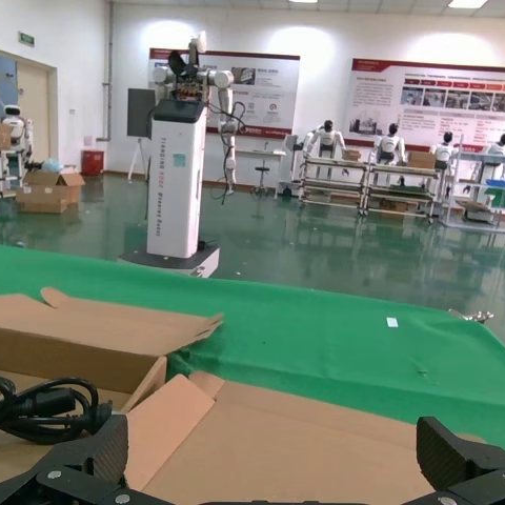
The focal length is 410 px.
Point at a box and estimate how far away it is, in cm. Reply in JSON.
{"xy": [47, 192], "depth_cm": 483.8}
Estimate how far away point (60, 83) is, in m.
6.25
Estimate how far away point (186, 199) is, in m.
2.56
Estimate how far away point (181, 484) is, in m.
0.32
